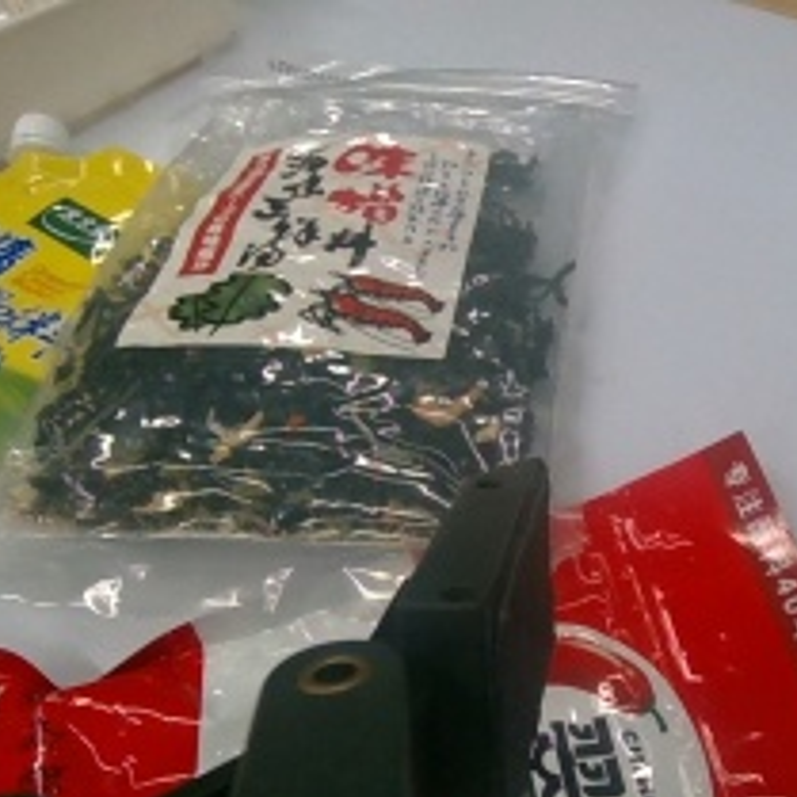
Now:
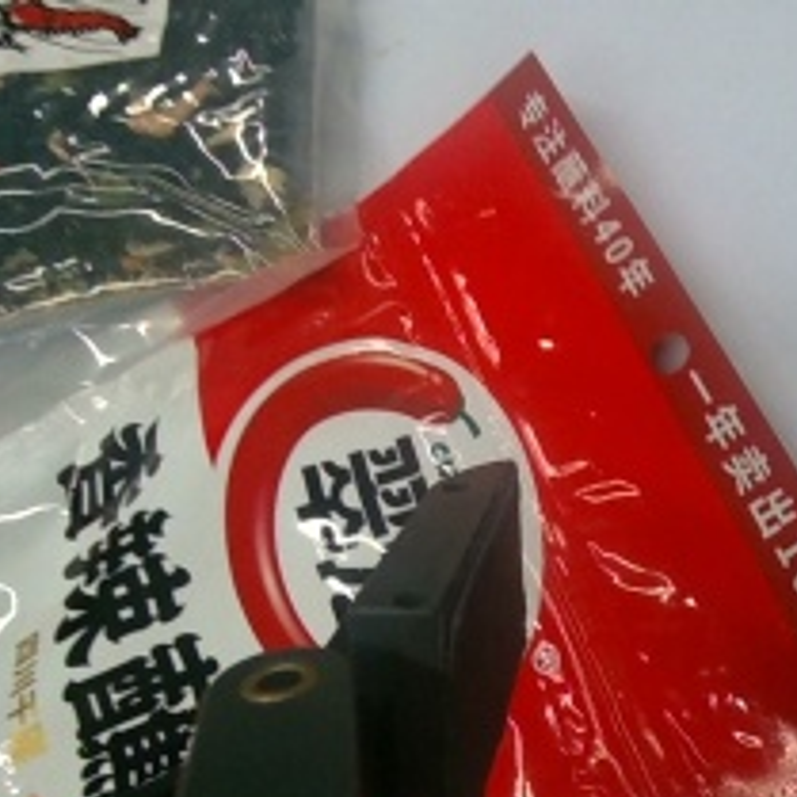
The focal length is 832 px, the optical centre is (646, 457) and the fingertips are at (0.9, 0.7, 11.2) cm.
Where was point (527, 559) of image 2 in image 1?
out of view
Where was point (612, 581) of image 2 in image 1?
out of view
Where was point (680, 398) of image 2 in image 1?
out of view
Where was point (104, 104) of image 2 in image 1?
[399, 392]
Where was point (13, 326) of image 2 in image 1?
[281, 548]
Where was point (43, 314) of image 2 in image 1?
[307, 544]
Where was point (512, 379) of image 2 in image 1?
[697, 689]
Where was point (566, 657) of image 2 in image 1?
out of view
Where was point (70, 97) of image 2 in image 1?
[373, 379]
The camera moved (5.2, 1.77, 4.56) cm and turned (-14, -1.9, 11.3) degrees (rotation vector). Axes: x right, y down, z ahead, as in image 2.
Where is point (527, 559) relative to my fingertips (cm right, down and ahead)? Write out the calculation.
Same point in image 1: out of view, so can't triangulate
Estimated depth ≈ 15.4 cm
Right of the camera = (x - centre x) × depth / focal length = (527 - 646) × 15.4 / 832 = -2.2 cm
Down from the camera = (y - centre y) × depth / focal length = (559 - 457) × 15.4 / 832 = 1.9 cm
Offset = (right, down, depth) - fingertips = (-2.2, 1.9, 15.4) - (0.9, 0.7, 11.2) = (-3.1, 1.2, 4.2) cm
Would closing now pinch that exact spot? no
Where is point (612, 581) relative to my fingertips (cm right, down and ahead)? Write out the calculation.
Same point in image 1: out of view, so can't triangulate
Estimated depth ≈ 14.8 cm
Right of the camera = (x - centre x) × depth / focal length = (612 - 646) × 14.8 / 832 = -0.6 cm
Down from the camera = (y - centre y) × depth / focal length = (581 - 457) × 14.8 / 832 = 2.2 cm
Offset = (right, down, depth) - fingertips = (-0.6, 2.2, 14.8) - (0.9, 0.7, 11.2) = (-1.5, 1.5, 3.6) cm
Would closing now pinch that exact spot? no
